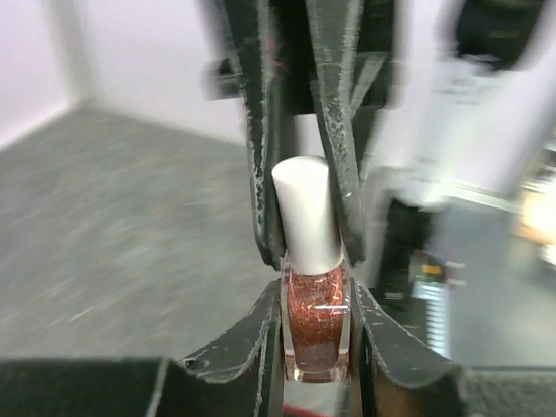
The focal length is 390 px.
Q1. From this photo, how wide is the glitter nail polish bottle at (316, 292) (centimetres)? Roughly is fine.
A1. Roughly 2 cm.

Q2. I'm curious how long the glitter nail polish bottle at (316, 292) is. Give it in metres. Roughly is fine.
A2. It comes to about 0.07 m.

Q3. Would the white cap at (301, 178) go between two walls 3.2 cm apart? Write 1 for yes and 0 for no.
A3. 1

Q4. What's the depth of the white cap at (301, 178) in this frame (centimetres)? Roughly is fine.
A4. 10 cm, roughly.

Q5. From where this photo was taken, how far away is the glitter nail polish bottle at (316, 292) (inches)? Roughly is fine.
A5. Roughly 4 in from the viewpoint.

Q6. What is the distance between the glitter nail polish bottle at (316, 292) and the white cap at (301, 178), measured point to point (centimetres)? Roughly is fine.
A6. Around 3 cm, point to point.

